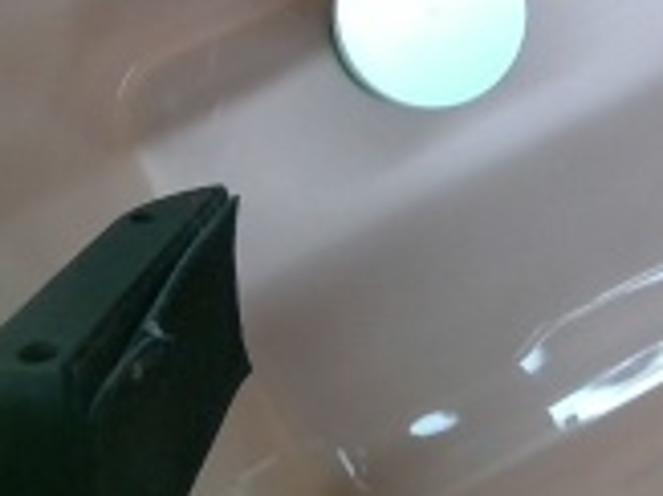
- Work out how far the spot at pixel (181, 172) is from the spot located at (429, 18). Give it in m.
= 0.087
- Does the spot at pixel (266, 229) appear deeper in the image than the spot located at (429, 18)? Reply YES or NO.
= YES
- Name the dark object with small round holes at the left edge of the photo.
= a gripper finger
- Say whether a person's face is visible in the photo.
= no
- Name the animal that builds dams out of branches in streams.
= beaver
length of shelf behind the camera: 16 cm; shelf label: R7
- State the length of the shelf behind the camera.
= 16 cm
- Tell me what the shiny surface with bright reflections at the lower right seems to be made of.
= smooth plastic
